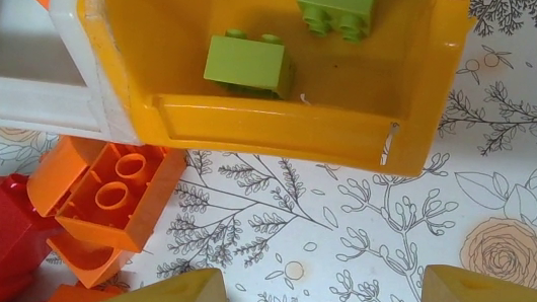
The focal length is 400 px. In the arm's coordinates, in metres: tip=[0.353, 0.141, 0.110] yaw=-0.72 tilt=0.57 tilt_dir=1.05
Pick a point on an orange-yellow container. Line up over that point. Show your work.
Orange-yellow container: pixel (277, 130)
Spot straight below the gripper: (347, 232)
Offset right in the image ≈ -0.025 m
Offset up in the image ≈ 0.045 m
Image right, in the arm's axes = (cos(yaw), sin(yaw)) = (cos(-0.72), sin(-0.72)) = (0.752, -0.659)
Image up, in the arm's axes = (-sin(yaw), cos(yaw)) = (0.659, 0.752)
Move = offset right * image right + offset up * image up = -0.025 * (0.752, -0.659) + 0.045 * (0.659, 0.752) = (0.011, 0.050) m
New position = tip + move = (0.353, 0.141) + (0.011, 0.050) = (0.364, 0.191) m
Length of the move = sqrt(0.011^2 + 0.050^2) = 0.051 m
Lined up before the move (within 0.02 m)? 0.051 >= 0.02, so no
